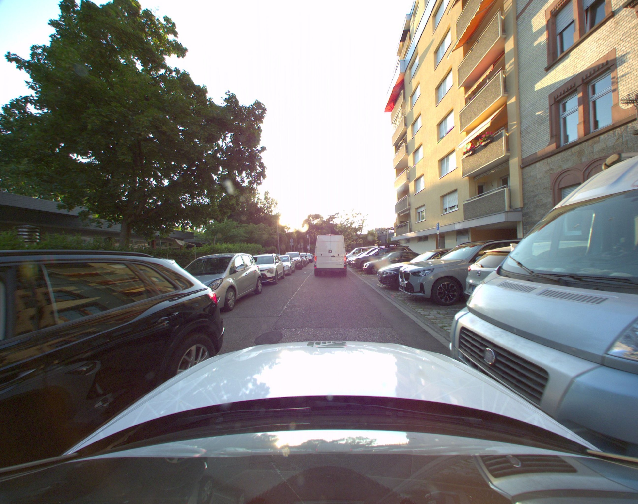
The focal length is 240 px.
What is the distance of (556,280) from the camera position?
6.46 ft

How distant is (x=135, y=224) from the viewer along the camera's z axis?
38.8ft

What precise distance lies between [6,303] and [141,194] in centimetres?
1097

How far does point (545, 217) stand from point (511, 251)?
51cm

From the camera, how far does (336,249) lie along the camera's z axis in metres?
14.2

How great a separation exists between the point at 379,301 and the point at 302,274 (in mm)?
10241

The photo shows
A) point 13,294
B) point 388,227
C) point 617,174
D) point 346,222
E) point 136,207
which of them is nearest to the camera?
point 13,294

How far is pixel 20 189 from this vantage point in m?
40.3

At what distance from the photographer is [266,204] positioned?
218ft

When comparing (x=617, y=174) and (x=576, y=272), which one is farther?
(x=617, y=174)

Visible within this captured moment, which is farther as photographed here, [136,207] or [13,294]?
[136,207]

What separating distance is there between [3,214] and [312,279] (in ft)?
45.7

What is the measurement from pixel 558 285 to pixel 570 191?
163cm

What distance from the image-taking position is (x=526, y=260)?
251cm

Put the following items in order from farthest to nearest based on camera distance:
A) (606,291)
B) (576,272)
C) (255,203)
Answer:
1. (255,203)
2. (576,272)
3. (606,291)

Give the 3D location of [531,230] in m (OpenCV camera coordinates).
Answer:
(2.39, -0.22, 2.74)

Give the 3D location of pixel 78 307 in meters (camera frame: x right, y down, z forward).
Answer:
(-2.24, 0.52, 2.18)

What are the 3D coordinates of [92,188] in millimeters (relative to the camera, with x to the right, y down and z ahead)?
(-9607, -2530, 9926)

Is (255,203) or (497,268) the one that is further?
(255,203)

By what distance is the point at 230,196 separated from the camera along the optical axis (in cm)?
1330

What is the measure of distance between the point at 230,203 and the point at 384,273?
941 centimetres

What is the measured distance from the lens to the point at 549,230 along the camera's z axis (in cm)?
253

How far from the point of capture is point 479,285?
2569 mm
